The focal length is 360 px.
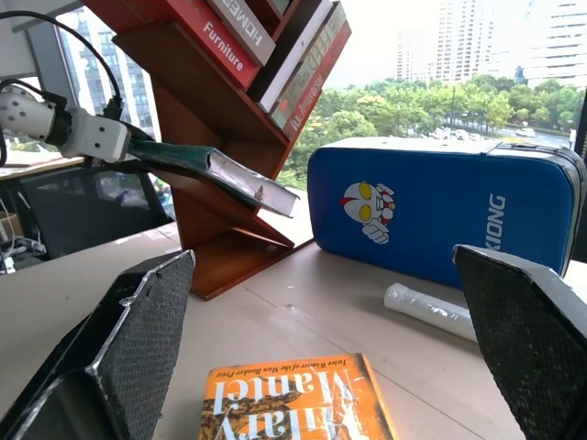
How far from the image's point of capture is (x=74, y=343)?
0.060m

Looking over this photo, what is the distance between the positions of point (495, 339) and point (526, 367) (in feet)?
0.034

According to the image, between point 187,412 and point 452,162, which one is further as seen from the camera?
point 452,162

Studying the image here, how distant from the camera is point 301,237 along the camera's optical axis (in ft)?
2.037

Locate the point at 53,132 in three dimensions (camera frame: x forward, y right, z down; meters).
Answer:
(0.395, -0.259, -0.096)

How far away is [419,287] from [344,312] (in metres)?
0.106

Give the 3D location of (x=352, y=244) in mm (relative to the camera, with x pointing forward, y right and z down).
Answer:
(532, 94, 36)

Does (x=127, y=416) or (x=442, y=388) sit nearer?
(x=127, y=416)

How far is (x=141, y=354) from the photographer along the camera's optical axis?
7.0 cm

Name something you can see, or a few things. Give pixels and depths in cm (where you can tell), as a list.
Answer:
- reddish-brown wooden bookshelf [197,197]
- orange-yellow paperback [293,401]: 28.9 cm

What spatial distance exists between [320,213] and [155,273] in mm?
480

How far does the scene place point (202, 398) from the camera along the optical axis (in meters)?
0.323

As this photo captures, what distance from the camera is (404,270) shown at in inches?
19.22

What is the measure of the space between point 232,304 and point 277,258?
122 millimetres

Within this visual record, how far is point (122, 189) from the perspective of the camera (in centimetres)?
109.9

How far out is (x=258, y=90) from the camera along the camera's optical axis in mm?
460

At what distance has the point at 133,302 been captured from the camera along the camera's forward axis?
6.8cm

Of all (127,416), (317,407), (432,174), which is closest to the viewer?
(127,416)
